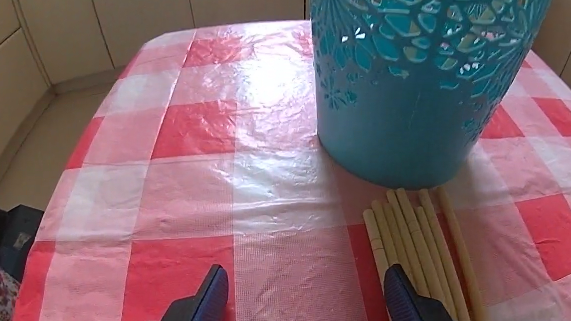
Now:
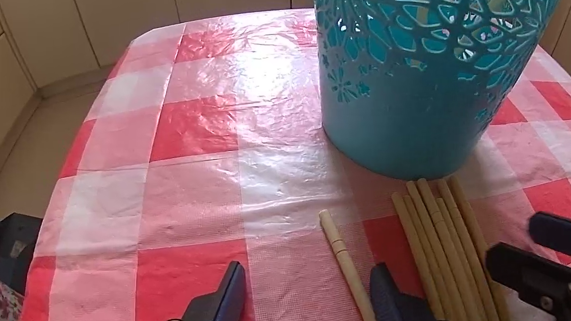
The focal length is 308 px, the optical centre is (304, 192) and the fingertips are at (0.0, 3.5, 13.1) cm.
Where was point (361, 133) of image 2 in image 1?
[351, 140]
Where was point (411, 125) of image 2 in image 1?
[396, 132]
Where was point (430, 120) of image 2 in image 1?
[415, 128]
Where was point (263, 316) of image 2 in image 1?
[243, 310]
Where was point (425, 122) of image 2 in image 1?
[410, 130]
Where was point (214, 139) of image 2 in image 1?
[213, 141]
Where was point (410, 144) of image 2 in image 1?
[396, 152]
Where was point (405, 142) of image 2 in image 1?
[391, 150]
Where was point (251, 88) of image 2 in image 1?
[252, 95]
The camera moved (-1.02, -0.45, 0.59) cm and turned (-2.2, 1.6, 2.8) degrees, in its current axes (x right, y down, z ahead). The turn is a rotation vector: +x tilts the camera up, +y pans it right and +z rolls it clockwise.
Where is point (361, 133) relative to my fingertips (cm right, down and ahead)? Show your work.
Same point in image 1: (351, 140)
Lens distortion: too large to triangulate
Depth by eye ≈ 14.8 cm
Right of the camera = (x - centre x) × depth / focal length = (361 - 304) × 14.8 / 308 = 2.7 cm
Down from the camera = (y - centre y) × depth / focal length = (133 - 192) × 14.8 / 308 = -2.8 cm
Offset = (right, down, depth) - fingertips = (2.7, -2.8, 14.8) - (0.0, 3.5, 13.1) = (2.7, -6.3, 1.7) cm
If I closed now, would that point be between the fingertips? no
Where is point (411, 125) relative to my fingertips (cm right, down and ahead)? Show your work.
Same point in image 1: (396, 132)
Lens distortion: too large to triangulate
Depth by eye ≈ 12.8 cm
Right of the camera ≈ 4.7 cm
Down from the camera ≈ -3.0 cm
Offset = (right, down, depth) - fingertips = (4.7, -3.0, 12.8) - (0.0, 3.5, 13.1) = (4.7, -6.5, -0.3) cm
If I closed now, would that point be between the fingertips? no
